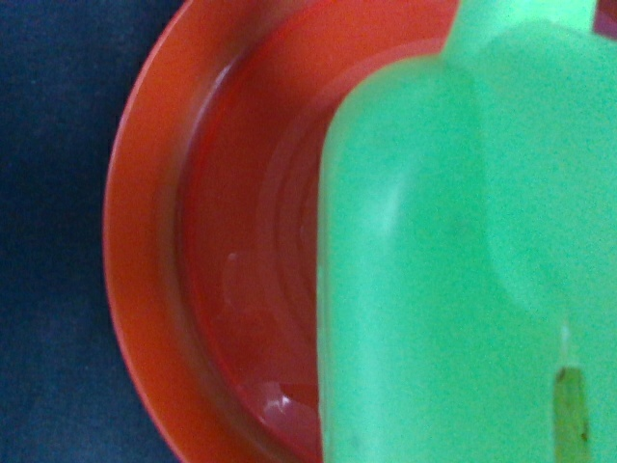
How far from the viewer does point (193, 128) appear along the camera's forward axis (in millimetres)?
163

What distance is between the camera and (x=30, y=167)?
0.170m

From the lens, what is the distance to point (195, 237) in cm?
16.7

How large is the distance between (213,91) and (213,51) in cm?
1.0

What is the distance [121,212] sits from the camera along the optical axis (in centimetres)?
15.4

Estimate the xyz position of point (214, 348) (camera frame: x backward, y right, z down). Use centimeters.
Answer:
(-16.6, -2.7, 3.3)

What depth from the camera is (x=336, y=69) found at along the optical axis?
0.167 metres

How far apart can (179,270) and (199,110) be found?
0.045 meters

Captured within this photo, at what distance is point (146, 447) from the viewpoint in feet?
0.560

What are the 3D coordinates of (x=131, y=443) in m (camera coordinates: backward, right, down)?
(-0.171, -0.051, 0.061)

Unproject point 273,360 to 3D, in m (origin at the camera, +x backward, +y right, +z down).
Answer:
(-0.169, -0.011, 0.037)

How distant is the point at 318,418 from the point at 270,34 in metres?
0.109

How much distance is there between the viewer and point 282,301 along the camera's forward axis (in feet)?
0.554

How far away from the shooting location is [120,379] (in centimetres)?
17.1

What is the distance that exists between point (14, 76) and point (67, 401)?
9.5 cm

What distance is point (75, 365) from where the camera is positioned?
171mm

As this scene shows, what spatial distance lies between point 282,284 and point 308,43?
0.069 metres

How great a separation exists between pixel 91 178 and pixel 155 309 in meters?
0.043
